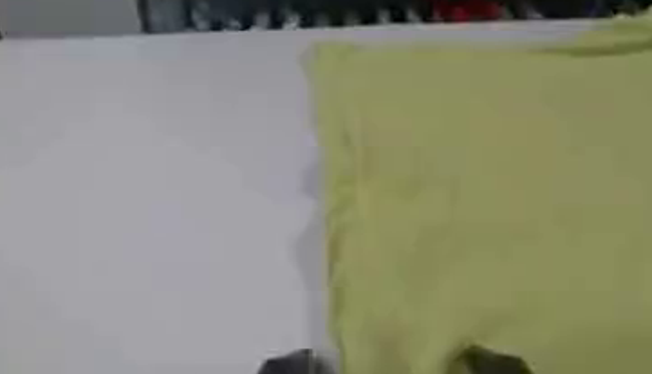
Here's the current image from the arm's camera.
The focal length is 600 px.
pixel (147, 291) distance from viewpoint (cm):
26.9
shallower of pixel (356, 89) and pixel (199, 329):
pixel (199, 329)
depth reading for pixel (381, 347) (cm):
23.0
